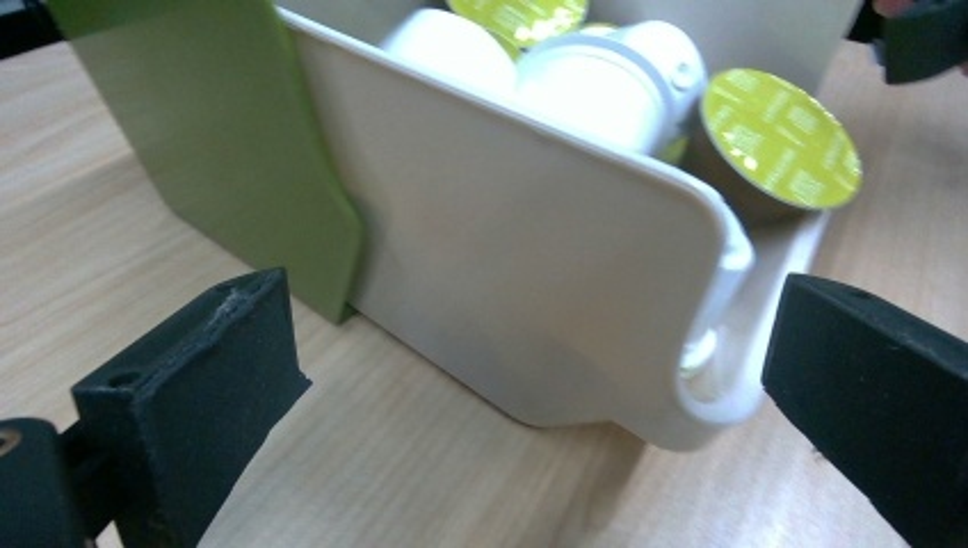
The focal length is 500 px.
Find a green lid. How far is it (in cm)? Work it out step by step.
Location: (781, 140)
Endpoints: (711, 80), (848, 197)
Apparent span = sqrt((848 - 711)^2 + (197 - 80)^2) = 180 px
Physical span: about 5.2 cm
Distance = focal length * physical span / apparent span = 500 * 5.2 / 180 = 14.4 cm
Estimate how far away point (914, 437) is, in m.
0.06
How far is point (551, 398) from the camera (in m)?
0.14
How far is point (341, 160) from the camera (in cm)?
12.6
